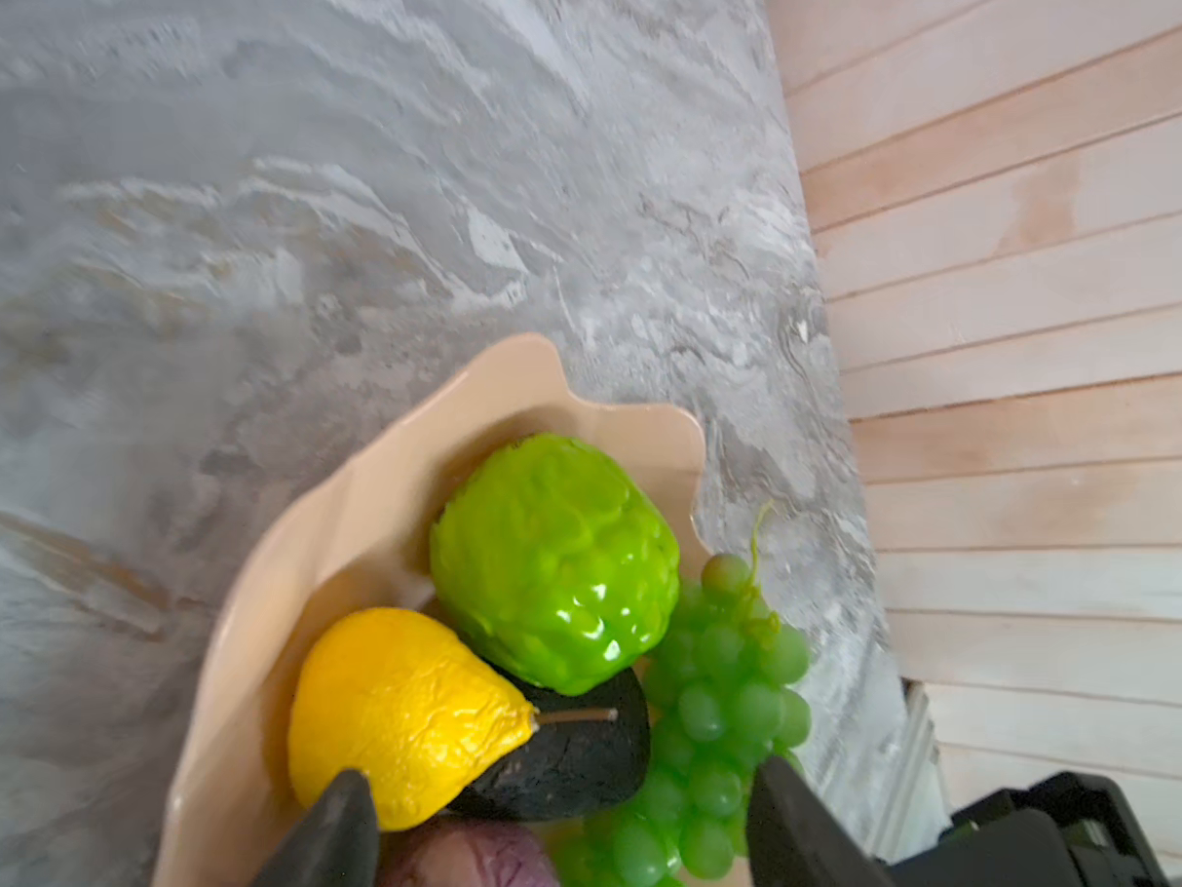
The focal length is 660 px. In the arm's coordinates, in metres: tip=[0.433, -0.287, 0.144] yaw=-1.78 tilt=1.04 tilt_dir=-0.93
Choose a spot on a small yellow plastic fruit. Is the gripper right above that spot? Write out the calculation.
Small yellow plastic fruit: pixel (407, 712)
Going straight down, the gripper lands at: (251, 724)
Gap right in the picture: about 0.025 m
Gap up in the picture: about 0.001 m
Picture right, in the arm's axes = (cos(yaw), sin(yaw)) = (cos(-1.78), sin(-1.78)) = (-0.208, -0.978)
Picture up, in the arm's axes = (-sin(yaw), cos(yaw)) = (0.978, -0.208)
Move = gap right * picture right + gap up * picture up = 0.025 * (-0.208, -0.978) + 0.001 * (0.978, -0.208) = (-0.004, -0.025) m
New position = tip + move = (0.433, -0.287) + (-0.004, -0.025) = (0.429, -0.312) m
Distance to move = sqrt((-0.004)^2 + (-0.025)^2) = 0.025 m
Lined up (within 0.02 m)? 0.025 >= 0.02, so no
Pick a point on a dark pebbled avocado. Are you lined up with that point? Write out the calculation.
Dark pebbled avocado: pixel (570, 773)
Going straight down, the gripper lands at: (251, 724)
Gap right in the picture: about 0.097 m
Gap up in the picture: about -0.024 m
Picture right, in the arm's axes = (cos(yaw), sin(yaw)) = (cos(-1.78), sin(-1.78)) = (-0.208, -0.978)
Picture up, in the arm's axes = (-sin(yaw), cos(yaw)) = (0.978, -0.208)
Move = gap right * picture right + gap up * picture up = 0.097 * (-0.208, -0.978) + (-0.024) * (0.978, -0.208) = (-0.044, -0.090) m
New position = tip + move = (0.433, -0.287) + (-0.044, -0.090) = (0.389, -0.377) m
Distance to move = sqrt((-0.044)^2 + (-0.090)^2) = 0.100 m
Lined up (within 0.02 m)? 0.100 >= 0.02, so no
